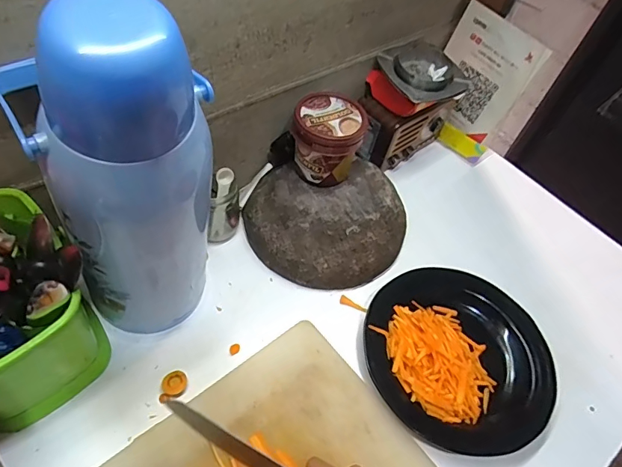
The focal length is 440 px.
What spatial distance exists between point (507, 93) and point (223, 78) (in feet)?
1.621

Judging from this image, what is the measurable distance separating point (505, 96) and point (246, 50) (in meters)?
0.472

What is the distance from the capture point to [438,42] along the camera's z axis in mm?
782

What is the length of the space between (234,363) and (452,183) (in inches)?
18.30

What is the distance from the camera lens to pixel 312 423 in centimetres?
49.2

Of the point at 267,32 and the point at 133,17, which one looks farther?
the point at 267,32

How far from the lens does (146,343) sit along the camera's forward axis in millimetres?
523

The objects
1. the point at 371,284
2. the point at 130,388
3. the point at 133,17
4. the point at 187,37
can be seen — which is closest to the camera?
the point at 133,17

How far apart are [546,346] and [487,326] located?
0.072 metres

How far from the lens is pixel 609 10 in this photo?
1.461 metres

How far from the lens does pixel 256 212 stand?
2.007 feet

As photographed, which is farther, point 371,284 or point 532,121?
point 532,121

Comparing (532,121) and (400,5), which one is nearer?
(400,5)

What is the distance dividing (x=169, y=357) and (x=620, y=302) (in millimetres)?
646

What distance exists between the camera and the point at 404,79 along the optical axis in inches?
25.38

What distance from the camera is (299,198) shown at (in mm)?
608

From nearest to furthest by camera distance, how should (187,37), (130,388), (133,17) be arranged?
1. (133,17)
2. (187,37)
3. (130,388)

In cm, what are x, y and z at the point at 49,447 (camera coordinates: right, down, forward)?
(-26.9, 22.1, 44.7)

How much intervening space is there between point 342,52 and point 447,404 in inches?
18.51

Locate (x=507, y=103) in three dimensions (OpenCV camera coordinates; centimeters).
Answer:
(33.0, -21.8, 76.3)

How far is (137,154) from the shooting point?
30.0 centimetres

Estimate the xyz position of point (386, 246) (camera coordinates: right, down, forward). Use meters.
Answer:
(0.104, 0.018, 0.618)

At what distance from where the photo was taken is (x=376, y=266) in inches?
23.96
